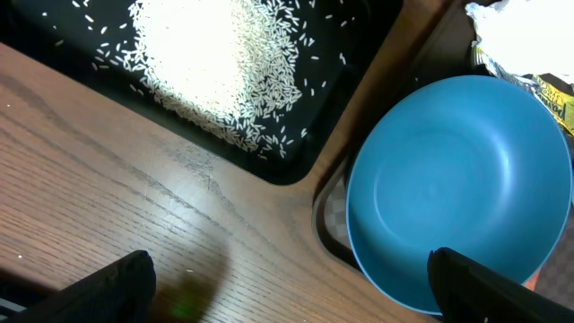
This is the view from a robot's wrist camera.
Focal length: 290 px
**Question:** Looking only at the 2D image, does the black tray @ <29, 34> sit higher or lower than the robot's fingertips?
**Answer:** In the 2D image, the black tray @ <29, 34> appears higher than the robot's fingertips.

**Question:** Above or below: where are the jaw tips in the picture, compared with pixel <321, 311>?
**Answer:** In the picture, the jaw tips are above pixel <321, 311>.

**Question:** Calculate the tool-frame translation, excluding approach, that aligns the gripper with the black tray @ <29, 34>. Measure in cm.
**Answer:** The gripper should go 20.0cm to the left and 6.3cm up.

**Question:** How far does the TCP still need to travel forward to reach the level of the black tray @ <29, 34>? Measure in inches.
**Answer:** Estimated 6.7in.

